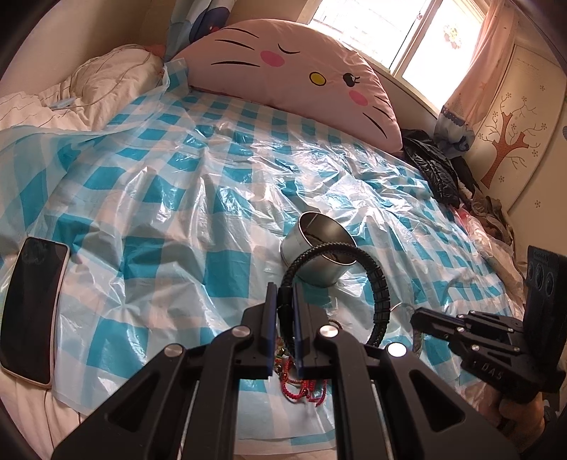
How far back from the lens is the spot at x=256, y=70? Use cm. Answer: 63.1
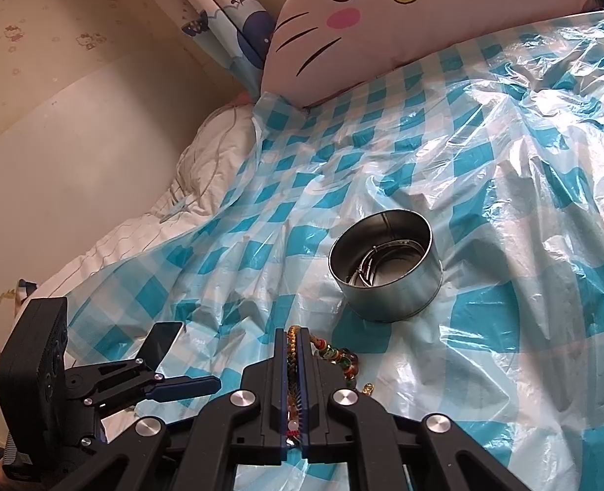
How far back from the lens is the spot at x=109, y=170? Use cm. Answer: 81.1
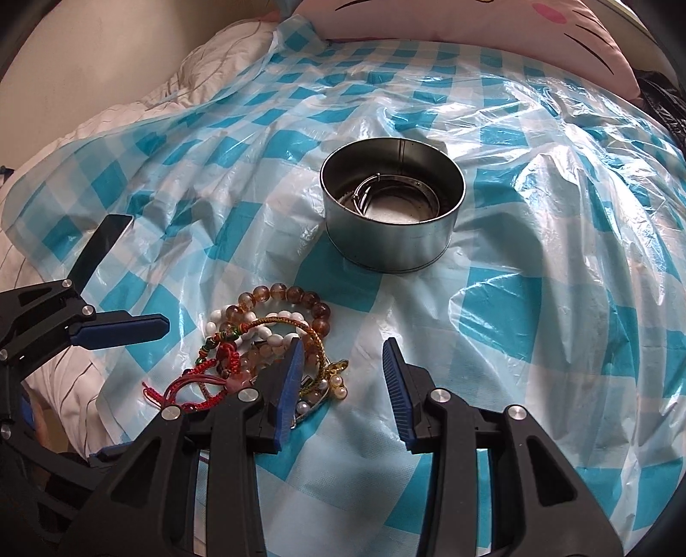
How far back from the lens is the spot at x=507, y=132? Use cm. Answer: 22.8
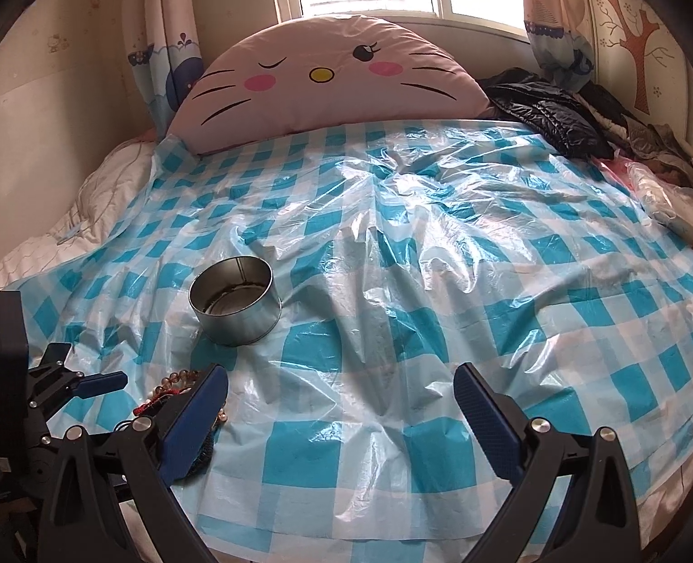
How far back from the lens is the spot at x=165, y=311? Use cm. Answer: 30.2
